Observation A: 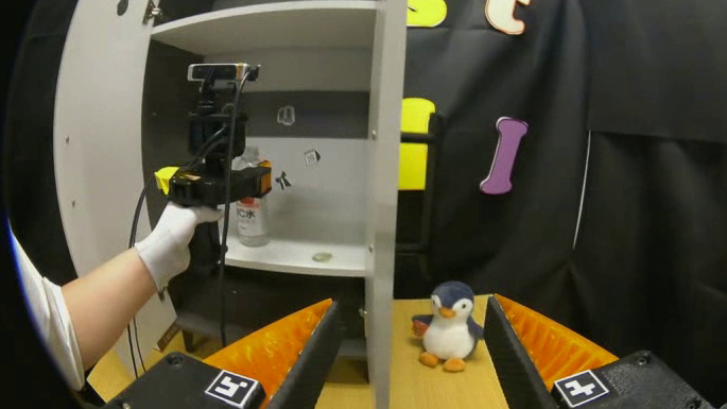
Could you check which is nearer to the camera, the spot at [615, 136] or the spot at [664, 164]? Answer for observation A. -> The spot at [664, 164].
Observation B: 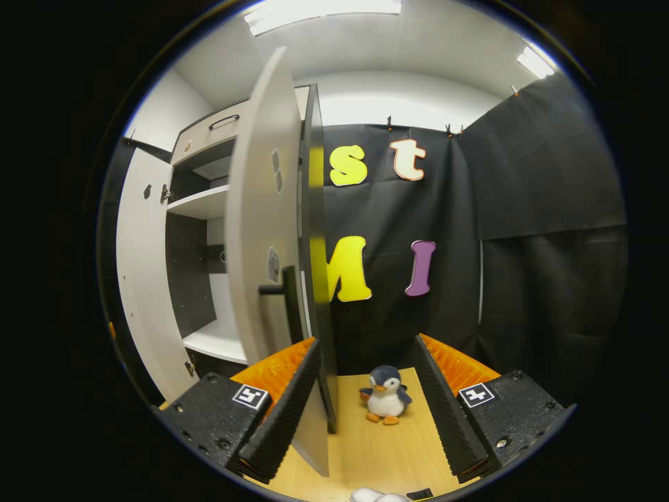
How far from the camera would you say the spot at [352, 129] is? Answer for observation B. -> 873 mm.
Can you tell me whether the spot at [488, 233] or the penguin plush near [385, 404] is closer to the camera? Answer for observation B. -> The penguin plush near [385, 404].
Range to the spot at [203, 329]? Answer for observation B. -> 615 mm.
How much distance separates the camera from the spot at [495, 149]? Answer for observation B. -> 587 mm.
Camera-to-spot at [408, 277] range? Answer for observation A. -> 1054 mm.
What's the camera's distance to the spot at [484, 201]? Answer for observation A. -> 980 mm.
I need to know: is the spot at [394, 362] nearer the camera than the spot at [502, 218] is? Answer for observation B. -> No.
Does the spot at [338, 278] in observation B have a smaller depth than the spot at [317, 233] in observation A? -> No.
